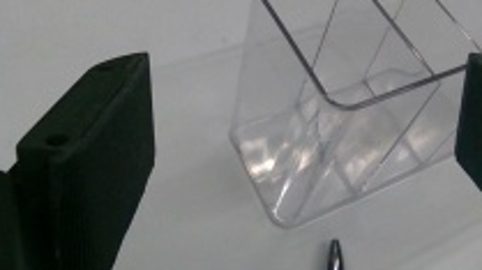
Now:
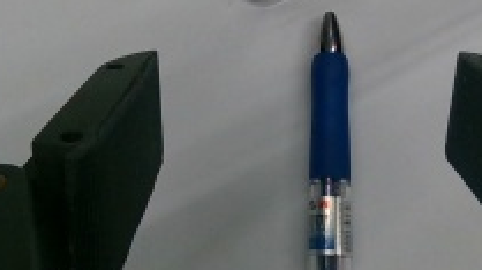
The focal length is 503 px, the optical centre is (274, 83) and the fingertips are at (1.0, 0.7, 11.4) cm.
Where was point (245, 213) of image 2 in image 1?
out of view
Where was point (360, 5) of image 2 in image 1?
[358, 231]
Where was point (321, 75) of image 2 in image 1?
out of view
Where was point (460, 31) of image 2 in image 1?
[431, 255]
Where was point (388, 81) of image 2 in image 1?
out of view
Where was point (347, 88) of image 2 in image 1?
out of view
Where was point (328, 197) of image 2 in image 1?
out of view
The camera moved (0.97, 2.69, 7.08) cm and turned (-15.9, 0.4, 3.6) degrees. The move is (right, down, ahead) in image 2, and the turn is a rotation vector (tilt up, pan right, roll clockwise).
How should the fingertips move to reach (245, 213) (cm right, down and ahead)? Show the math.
In image 1: out of view, so can't triangulate
Depth ≈ 14.3 cm
Right of the camera = (x - centre x) · depth / focal length = (245 - 274) · 14.3 / 503 = -0.8 cm
Down from the camera = (y - centre y) · depth / focal length = (213 - 83) · 14.3 / 503 = 3.7 cm
From the fingertips = (right, down, depth) - fingertips = (-0.8, 3.7, 14.3) - (1.0, 0.7, 11.4) = (-1.8, 3.0, 2.9) cm
If I closed now, would that point be between the fingertips? no
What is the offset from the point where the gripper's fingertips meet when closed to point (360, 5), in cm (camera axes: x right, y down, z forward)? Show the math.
In image 1: (358, 231)
Lens distortion: small
Corrected for the turn = (358, 231) rotated by (15.9, -0.4, -3.6) degrees = (356, 82)
Disparity in y = 82 - 5 = 77 px
Pixels from centre = 82 - 83 = -1 px
Depth = (focal length · move down - pixels from centre · move ahead) / disparity = (503 · 2.69 - (-1) · 7.08) / 77 = (1353.07 - (-7.08)) / 77 = 1360.15 / 77 = 17.7 cm
Right of the camera = (x - centre x) · depth / focal length = (360 - 274) · 17.7 / 503 = 3.0 cm
Down from the camera = (y - centre y) · depth / focal length = (5 - 83) · 17.7 / 503 = -2.7 cm
From the fingertips = (right, down, depth) - fingertips = (3.0, -2.7, 17.7) - (1.0, 0.7, 11.4) = (2.0, -3.4, 6.3) cm
If I closed now, would that point be between the fingertips? no
